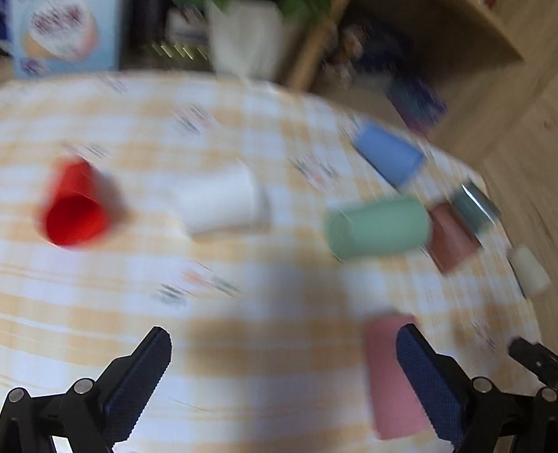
Check which of the spot at pixel [213, 312] and the spot at pixel [403, 56] is farther from the camera. Use a full sentence. Between the spot at pixel [213, 312] and the spot at pixel [403, 56], the more distant from the lens is the spot at pixel [403, 56].
Which is at a greater distance from the camera, the spot at pixel [406, 390] or the spot at pixel [371, 152]? Use a full sentence. Seen from the camera, of the spot at pixel [406, 390] and the spot at pixel [371, 152] the further one is the spot at pixel [371, 152].
In this picture, how far from the camera is the spot at pixel [386, 201]? Use a full sentence. Looking through the camera, the spot at pixel [386, 201] is about 28.6 centimetres away.
